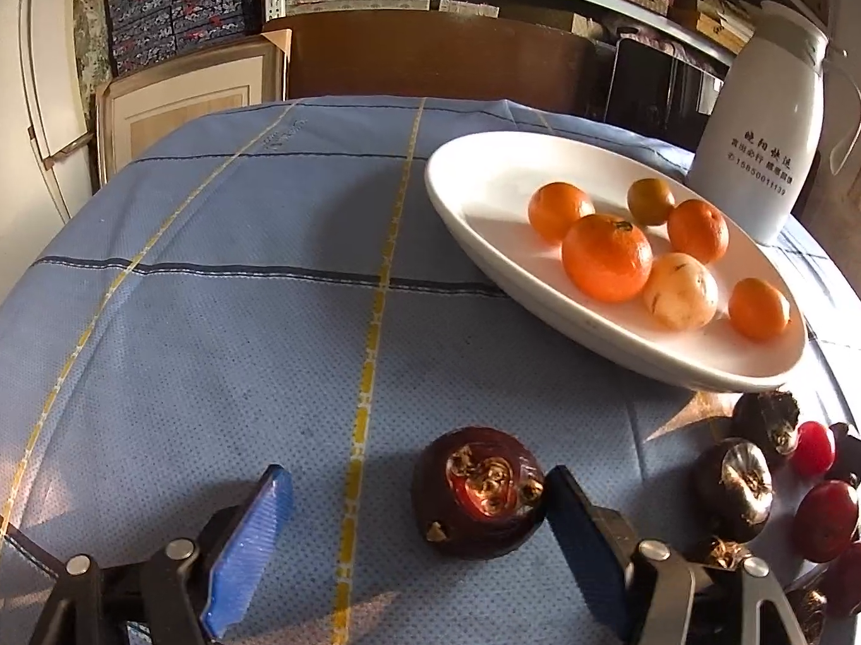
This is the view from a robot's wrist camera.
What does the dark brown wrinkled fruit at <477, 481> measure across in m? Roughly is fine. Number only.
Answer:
0.04
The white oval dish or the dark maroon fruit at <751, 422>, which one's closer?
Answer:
dark maroon fruit
